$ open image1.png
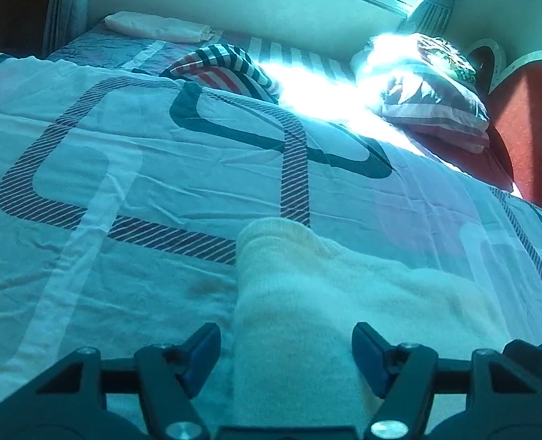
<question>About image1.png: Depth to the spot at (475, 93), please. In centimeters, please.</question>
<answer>121.3 cm</answer>
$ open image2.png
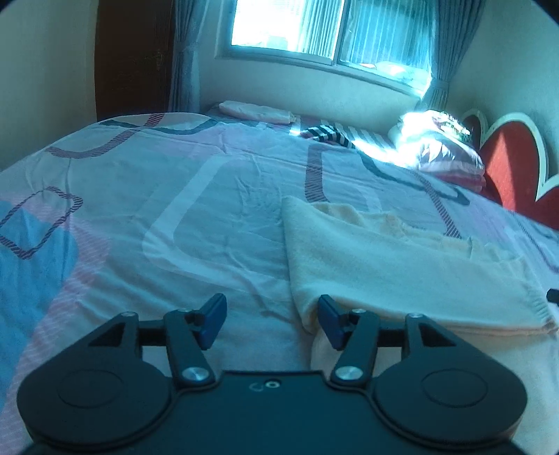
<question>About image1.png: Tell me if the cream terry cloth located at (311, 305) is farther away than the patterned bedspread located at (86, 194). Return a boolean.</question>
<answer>False</answer>
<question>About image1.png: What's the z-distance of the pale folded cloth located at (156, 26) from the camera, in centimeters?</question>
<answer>136.1 cm</answer>
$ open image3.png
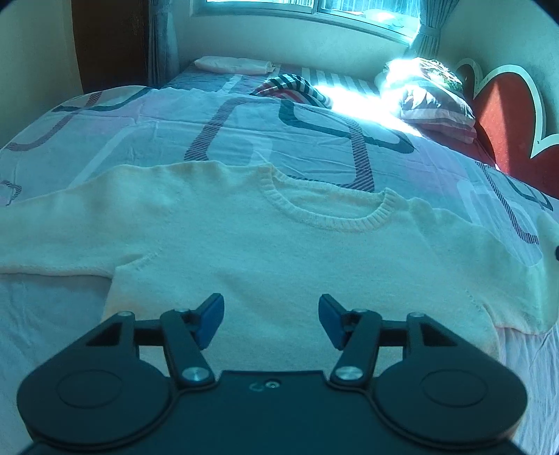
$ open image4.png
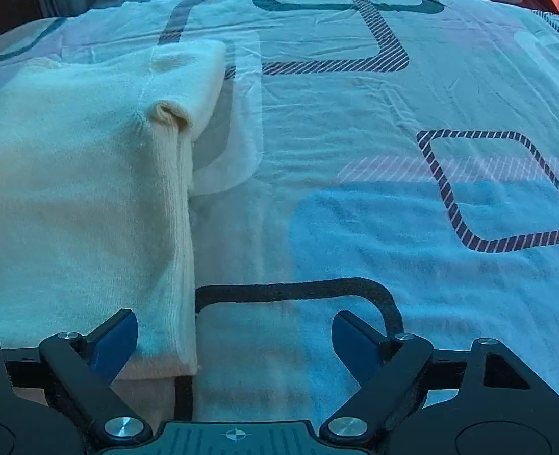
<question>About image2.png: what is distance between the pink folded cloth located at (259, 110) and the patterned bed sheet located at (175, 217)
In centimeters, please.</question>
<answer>159.7 cm</answer>
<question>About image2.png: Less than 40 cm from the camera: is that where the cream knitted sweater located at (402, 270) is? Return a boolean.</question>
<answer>True</answer>
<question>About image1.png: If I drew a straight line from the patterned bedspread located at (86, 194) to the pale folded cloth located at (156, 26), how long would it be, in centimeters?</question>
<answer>147.3 cm</answer>
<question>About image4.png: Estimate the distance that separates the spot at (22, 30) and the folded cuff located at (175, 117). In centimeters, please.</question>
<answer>51.4 cm</answer>
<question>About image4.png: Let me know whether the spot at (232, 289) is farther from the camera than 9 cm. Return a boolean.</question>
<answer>True</answer>
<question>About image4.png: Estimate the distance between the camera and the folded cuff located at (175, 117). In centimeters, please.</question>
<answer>19.7 cm</answer>
